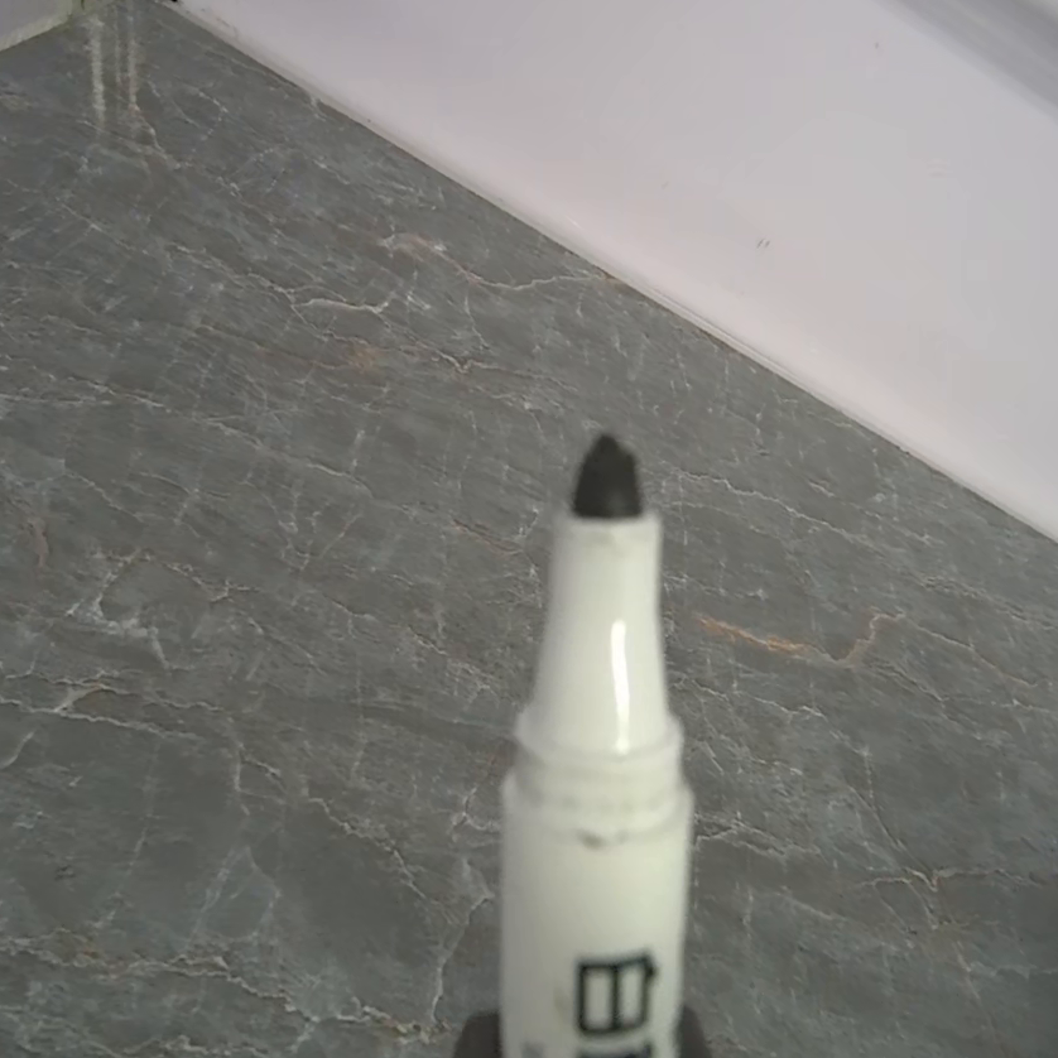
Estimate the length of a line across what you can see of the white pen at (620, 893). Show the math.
Physical size: about 1.3 cm
Edges: (500, 890), (687, 895)
Size in the image = sqrt((687 - 500)^2 + (895 - 890)^2) = 187 px
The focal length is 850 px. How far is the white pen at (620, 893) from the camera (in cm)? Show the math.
Distance = focal length * physical size / size in the image = 850 * 1.3 / 187 = 5.9 cm
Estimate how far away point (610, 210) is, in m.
0.506
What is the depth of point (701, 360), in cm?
47.5
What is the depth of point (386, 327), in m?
0.397
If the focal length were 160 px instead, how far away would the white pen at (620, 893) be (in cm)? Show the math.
Distance = focal length * physical size / size in the image = 160 * 1.3 / 187 = 1.1 cm
